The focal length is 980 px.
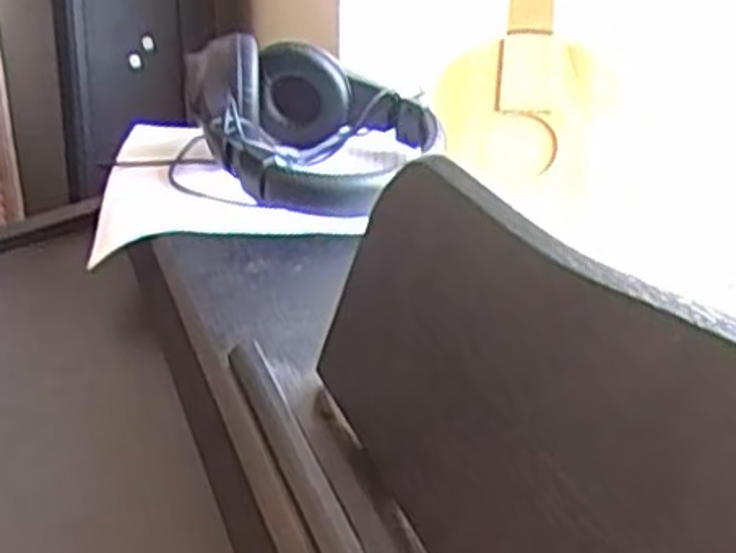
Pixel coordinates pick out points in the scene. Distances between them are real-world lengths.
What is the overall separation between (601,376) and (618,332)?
1.5 centimetres

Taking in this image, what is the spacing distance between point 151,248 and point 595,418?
42.1 cm

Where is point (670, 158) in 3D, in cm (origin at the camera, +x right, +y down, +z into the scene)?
(25.1, -9.8, 81.4)

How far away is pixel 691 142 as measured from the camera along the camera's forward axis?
81.0 centimetres

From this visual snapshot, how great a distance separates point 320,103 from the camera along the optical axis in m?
0.78

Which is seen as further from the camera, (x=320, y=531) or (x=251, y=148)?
(x=251, y=148)

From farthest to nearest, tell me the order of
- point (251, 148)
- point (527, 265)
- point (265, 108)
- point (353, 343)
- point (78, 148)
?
point (78, 148), point (265, 108), point (251, 148), point (353, 343), point (527, 265)

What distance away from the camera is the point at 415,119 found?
2.421 ft

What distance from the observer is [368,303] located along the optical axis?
0.44 metres

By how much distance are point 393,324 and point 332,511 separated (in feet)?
0.29

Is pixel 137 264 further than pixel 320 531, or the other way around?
pixel 137 264

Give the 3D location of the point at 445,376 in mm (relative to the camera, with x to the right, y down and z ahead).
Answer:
(30, 39, 378)

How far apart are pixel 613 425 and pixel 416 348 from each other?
12.5 cm

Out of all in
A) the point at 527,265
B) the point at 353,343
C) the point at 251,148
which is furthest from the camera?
the point at 251,148

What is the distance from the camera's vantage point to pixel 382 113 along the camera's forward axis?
0.74m

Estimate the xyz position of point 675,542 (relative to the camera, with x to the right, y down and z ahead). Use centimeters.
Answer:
(8.1, 7.0, 25.8)

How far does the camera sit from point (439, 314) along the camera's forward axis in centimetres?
39.1

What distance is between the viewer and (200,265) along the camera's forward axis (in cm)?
60.4

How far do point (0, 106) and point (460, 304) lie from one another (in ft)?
2.75

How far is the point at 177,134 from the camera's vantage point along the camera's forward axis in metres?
0.78

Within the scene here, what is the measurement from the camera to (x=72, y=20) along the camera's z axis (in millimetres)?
1092

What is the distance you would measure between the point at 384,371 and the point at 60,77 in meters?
0.99

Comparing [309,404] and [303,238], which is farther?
[303,238]
